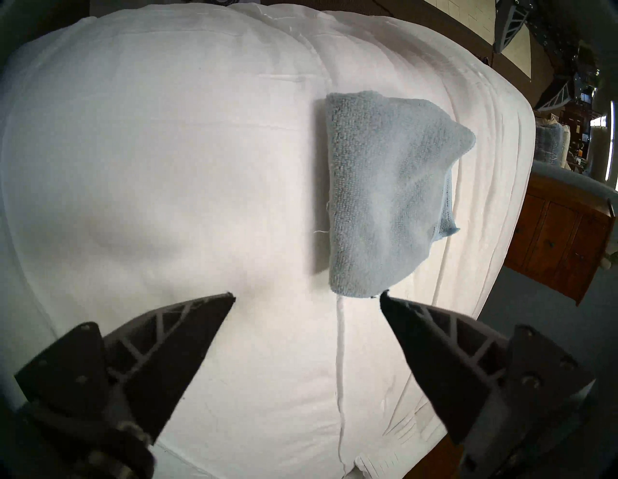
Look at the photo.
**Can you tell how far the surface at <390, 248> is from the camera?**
20.9 cm

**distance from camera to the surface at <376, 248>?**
19.7 cm

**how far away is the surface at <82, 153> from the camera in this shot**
9.7 cm

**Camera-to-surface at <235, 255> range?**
15.8 cm

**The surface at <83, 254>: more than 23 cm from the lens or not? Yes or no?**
no

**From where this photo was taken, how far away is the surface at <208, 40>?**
13.4 cm

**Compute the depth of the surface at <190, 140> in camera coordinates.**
12.6 cm

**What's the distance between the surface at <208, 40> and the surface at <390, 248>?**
21.2 cm

